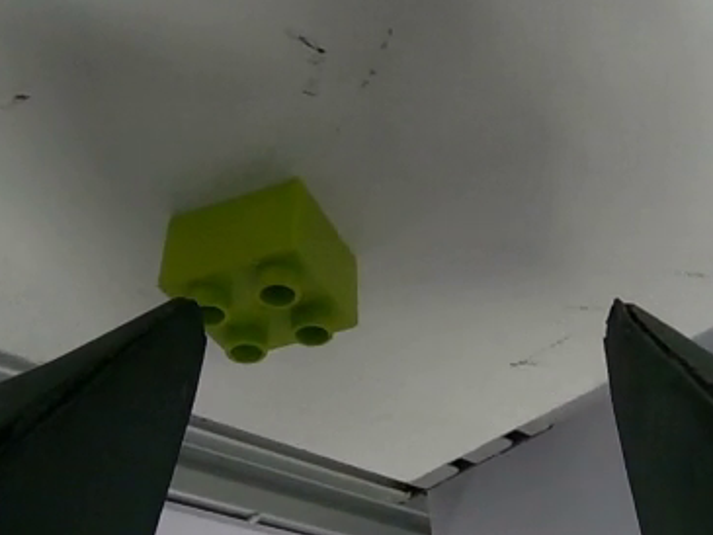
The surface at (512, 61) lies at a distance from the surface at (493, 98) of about ten millimetres.
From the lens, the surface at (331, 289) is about one hundred sixty-six millimetres away.
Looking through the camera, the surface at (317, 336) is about one hundred seventy-six millimetres away.
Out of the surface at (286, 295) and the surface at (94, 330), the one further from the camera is the surface at (94, 330).
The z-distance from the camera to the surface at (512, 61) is one hundred forty-one millimetres.
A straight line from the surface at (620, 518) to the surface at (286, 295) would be one hundred eighty-five millimetres long.
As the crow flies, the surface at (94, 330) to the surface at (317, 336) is sixty-nine millimetres.
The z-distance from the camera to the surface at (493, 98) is one hundred forty-eight millimetres.
